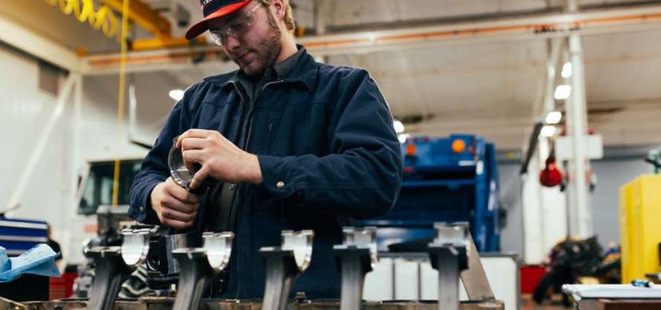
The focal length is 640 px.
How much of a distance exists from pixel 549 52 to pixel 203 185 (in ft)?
22.6

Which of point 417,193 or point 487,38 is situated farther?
point 487,38

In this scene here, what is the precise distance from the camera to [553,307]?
281 inches

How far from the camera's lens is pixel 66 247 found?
23.0 ft

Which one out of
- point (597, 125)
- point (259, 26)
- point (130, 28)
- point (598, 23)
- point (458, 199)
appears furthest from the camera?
point (597, 125)

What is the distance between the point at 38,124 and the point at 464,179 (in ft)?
15.7

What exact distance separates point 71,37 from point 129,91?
36.3 inches

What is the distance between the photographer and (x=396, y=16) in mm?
8034

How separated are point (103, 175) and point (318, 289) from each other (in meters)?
4.84

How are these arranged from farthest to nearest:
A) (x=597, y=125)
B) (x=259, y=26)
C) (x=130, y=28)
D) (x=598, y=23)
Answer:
(x=597, y=125)
(x=130, y=28)
(x=598, y=23)
(x=259, y=26)

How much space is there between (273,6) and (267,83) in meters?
0.15

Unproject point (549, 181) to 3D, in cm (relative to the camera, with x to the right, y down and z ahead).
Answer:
(254, 30, 739)

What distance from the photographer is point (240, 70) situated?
1283 mm

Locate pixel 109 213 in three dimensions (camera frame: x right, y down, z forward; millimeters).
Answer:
(-1286, 338, 3745)

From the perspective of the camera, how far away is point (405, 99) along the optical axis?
443 inches

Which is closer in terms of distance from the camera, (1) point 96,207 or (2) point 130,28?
(1) point 96,207

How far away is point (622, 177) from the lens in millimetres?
14361

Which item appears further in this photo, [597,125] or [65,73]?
[597,125]

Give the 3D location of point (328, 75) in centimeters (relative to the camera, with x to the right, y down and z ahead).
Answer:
(0, -15, 122)

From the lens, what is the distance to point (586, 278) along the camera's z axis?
568 centimetres

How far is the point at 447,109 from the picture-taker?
39.3ft

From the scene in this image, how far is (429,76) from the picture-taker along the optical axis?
10.0 metres

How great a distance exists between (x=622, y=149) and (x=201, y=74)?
9.73m
